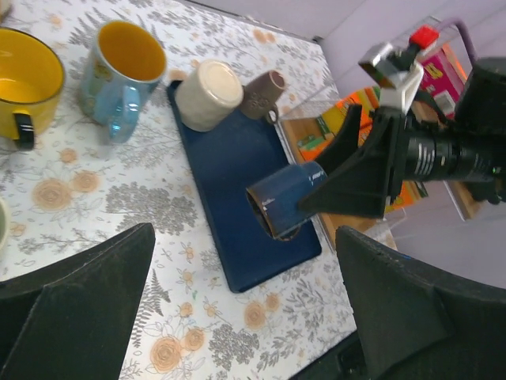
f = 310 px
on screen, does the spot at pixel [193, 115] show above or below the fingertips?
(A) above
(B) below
A

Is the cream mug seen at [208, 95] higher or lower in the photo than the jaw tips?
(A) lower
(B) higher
B

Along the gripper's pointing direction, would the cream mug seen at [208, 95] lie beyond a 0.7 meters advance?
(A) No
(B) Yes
A

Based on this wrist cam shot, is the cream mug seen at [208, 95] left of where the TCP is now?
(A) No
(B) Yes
B

